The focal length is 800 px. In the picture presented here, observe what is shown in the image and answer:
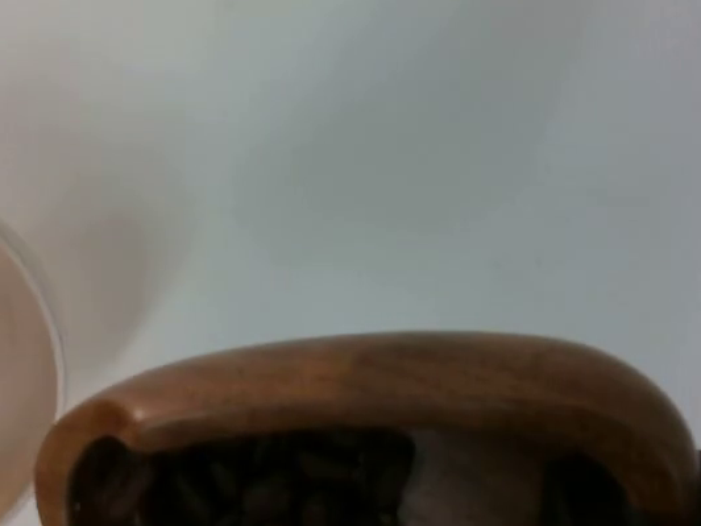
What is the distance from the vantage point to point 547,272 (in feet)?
1.236

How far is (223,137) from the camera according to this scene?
15.02 inches

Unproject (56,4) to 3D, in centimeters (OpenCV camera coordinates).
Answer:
(-13.9, -12.2, 38.6)

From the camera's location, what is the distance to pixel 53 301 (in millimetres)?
377

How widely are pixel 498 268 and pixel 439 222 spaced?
35 millimetres

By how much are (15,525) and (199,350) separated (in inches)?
4.70

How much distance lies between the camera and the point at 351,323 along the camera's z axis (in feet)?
1.235

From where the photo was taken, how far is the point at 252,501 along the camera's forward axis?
5.24 inches

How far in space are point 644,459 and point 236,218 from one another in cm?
28.7

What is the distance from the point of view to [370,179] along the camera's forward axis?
380mm

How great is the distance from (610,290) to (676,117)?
8.5 cm

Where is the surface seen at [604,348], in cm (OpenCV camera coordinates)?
(11.7, 4.0, 37.5)

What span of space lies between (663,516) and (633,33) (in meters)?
0.316

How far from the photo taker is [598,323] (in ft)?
1.232

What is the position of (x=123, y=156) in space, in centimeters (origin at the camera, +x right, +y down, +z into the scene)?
(-10.8, -5.1, 38.2)

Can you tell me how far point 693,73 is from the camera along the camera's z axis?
382 millimetres

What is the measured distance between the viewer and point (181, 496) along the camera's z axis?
134 mm

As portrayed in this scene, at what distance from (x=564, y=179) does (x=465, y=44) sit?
7.9cm
